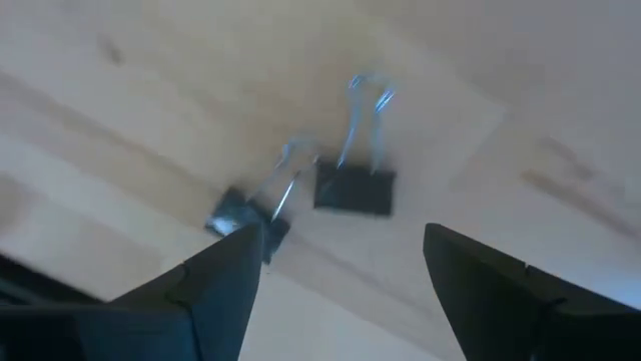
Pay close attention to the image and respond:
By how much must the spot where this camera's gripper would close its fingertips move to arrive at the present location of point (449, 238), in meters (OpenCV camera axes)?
(0.025, -0.003, -0.021)

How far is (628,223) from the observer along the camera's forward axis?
14.5cm

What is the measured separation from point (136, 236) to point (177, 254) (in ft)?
0.069

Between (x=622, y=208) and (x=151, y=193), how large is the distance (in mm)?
210

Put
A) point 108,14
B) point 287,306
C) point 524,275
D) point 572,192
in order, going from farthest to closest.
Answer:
point 287,306, point 572,192, point 108,14, point 524,275

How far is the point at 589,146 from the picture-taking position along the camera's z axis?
0.132m

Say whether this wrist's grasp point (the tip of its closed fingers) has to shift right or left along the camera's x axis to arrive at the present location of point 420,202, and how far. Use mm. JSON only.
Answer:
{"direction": "right", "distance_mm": 34}

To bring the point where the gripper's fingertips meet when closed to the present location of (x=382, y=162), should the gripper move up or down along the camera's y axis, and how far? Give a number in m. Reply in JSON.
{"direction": "up", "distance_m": 0.026}

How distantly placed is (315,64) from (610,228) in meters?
0.151

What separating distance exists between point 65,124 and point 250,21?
3.56 inches

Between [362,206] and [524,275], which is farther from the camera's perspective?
[362,206]

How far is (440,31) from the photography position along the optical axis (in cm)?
11.8

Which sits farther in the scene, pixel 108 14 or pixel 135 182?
pixel 135 182

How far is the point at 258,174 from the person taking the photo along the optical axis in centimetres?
14.1

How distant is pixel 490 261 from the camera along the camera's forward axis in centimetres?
7.2

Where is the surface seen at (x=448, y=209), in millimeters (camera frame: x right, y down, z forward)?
(57, 13, 145)

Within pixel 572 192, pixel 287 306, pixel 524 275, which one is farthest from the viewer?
pixel 287 306

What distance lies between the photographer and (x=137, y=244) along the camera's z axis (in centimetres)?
15.7

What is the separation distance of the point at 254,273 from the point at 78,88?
108mm

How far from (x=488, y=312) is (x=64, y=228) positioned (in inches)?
7.12

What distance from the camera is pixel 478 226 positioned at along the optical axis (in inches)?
5.81

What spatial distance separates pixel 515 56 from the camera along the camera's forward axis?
4.73 inches

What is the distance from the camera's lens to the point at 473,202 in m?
0.143

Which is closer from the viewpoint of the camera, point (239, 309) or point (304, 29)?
point (239, 309)

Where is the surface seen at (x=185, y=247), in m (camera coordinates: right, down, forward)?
(-0.065, 0.033, 0.157)

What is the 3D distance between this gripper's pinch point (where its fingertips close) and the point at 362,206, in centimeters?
3.1

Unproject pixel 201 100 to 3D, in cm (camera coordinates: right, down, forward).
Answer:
(-4.7, -3.2, 13.0)
